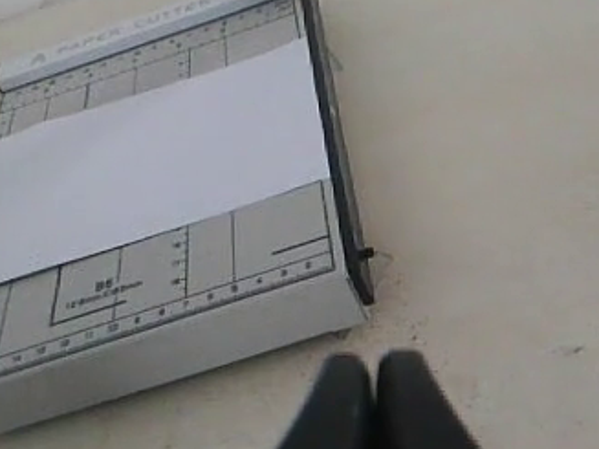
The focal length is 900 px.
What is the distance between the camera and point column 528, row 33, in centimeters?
44.7cm

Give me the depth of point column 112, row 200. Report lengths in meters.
0.413m

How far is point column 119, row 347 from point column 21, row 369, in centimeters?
4.0cm

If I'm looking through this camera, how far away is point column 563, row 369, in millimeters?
319mm

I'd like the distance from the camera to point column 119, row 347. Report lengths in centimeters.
35.5cm

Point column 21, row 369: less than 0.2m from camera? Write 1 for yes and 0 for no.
0

